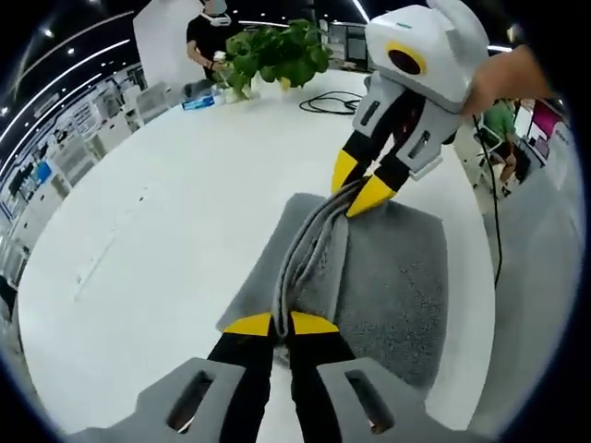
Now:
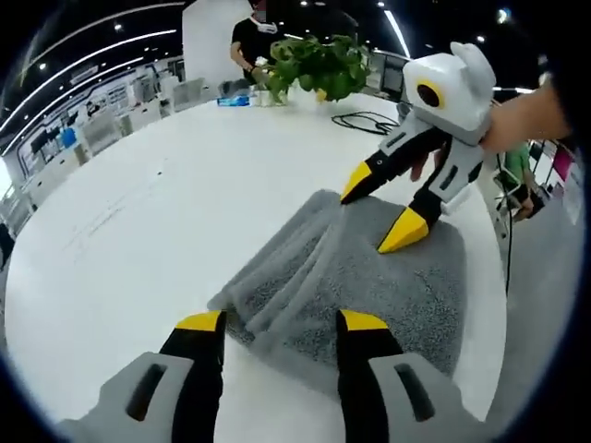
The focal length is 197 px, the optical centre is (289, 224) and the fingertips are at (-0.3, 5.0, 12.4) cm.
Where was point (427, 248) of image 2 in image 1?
[409, 241]
